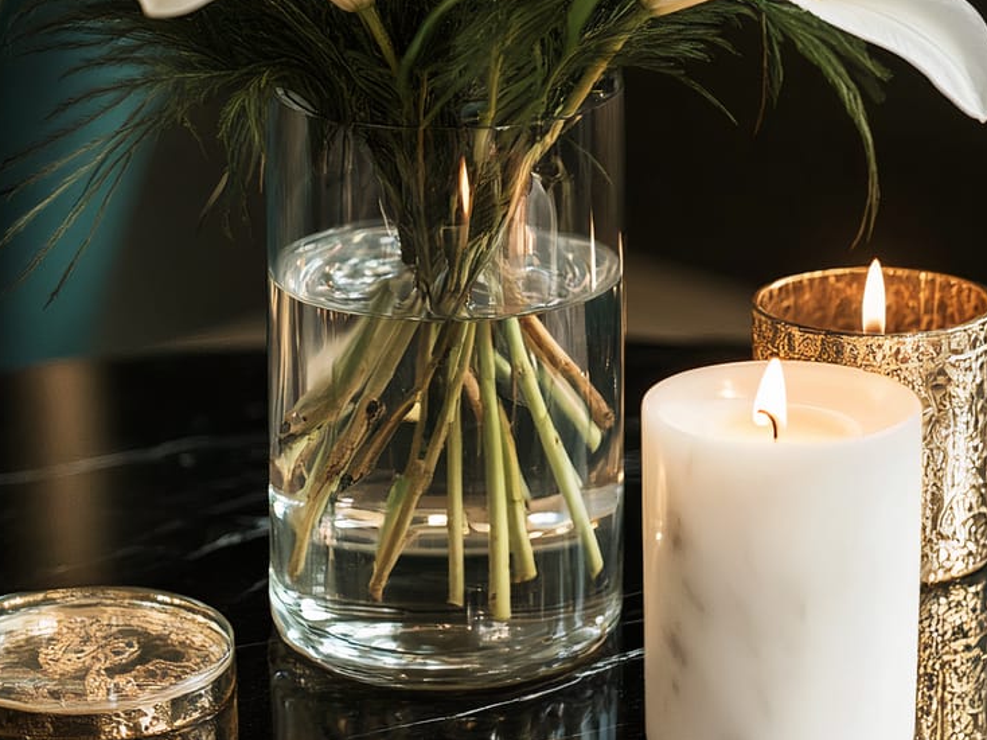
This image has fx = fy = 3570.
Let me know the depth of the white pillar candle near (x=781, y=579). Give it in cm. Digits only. 109.6
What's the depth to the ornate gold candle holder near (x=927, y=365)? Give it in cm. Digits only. 124.0
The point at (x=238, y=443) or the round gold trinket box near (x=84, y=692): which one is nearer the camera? round gold trinket box near (x=84, y=692)
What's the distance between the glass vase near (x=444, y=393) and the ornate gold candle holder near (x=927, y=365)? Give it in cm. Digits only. 18.5
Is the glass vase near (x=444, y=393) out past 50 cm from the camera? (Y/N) Y
